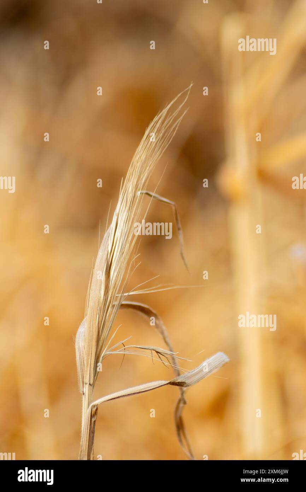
(1) How big is the dry straw at [117, 282] along its longest side? In inches, please. Tell me briefly.
Solution: Looks like 7.9in.
(2) How far back from the lens is the dry straw at [117, 282]? In inches, please. Tell me briefly.
Solution: Around 10.1in.
